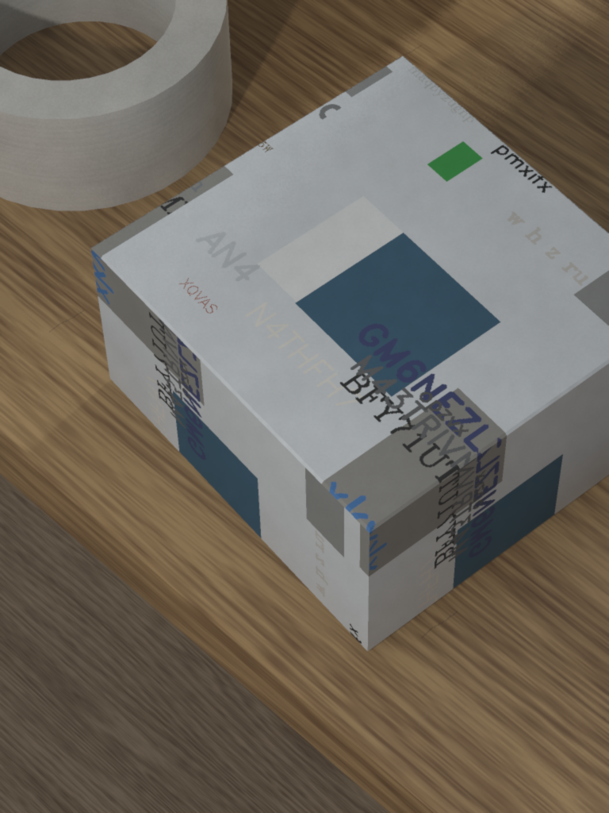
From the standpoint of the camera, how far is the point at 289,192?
70.9 cm

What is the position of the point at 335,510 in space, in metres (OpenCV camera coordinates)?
(0.009, 0.030, 0.649)

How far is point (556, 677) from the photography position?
2.259 ft

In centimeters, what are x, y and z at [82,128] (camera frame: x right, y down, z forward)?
(-7.6, -9.5, 76.4)

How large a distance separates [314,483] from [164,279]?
0.086 metres

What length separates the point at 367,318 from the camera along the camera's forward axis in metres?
0.680

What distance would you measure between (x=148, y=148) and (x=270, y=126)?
0.188ft

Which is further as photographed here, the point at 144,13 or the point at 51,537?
the point at 51,537

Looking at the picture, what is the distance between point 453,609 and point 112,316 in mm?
143

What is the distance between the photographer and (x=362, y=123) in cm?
72.5

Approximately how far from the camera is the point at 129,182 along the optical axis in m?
0.792

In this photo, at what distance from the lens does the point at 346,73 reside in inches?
32.86

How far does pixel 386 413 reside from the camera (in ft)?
2.164

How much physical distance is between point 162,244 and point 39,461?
9.0 centimetres

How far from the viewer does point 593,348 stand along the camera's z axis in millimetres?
672

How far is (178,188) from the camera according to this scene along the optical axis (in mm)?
804

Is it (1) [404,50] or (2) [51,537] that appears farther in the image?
(2) [51,537]

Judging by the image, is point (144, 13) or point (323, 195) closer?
point (323, 195)

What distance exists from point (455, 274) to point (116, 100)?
14.8 cm

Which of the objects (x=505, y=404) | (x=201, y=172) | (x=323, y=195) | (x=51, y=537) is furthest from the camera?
(x=51, y=537)

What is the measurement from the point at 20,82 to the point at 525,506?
9.04 inches

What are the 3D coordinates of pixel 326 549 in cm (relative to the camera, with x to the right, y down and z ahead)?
(0.7, 4.3, 67.3)

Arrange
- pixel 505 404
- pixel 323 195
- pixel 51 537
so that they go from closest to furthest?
pixel 505 404, pixel 323 195, pixel 51 537
